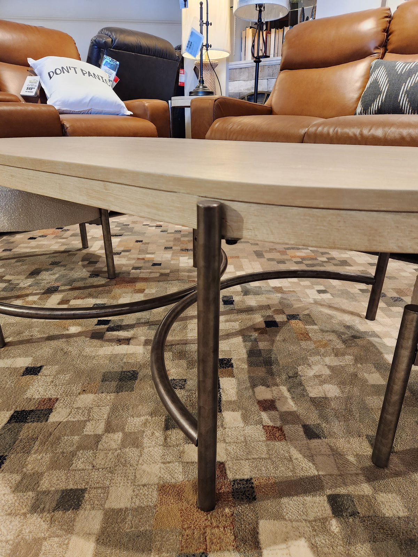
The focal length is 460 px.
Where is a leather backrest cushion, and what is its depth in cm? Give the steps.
Position in the image: (336, 40)
Edge pixels: (281, 55), (417, 1)
Size in pixels = √((417 - 281)² + (55 - 1)²) = 146 px
Physical size ≈ 58.1 cm
Depth = focal length · physical size / size in pixels = 460 · 58.1 / 146 = 183.1 cm
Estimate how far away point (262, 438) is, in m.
0.80
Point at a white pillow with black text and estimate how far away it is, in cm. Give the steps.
Position in the image: (77, 86)
Edge pixels: (27, 60), (131, 113)
Size in pixels = √((131 - 27)² + (113 - 60)²) = 117 px
Physical size ≈ 49.1 cm
Depth = focal length · physical size / size in pixels = 460 · 49.1 / 117 = 193.0 cm
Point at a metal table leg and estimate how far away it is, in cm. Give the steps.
Position in the image: (208, 348)
Edge pixels: (206, 511), (208, 201)
Size in pixels = √((208 - 206)² + (511 - 201)²) = 310 px
Physical size ≈ 42.5 cm
Depth = focal length · physical size / size in pixels = 460 · 42.5 / 310 = 63.1 cm
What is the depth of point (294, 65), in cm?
197.4
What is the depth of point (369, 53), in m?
1.77
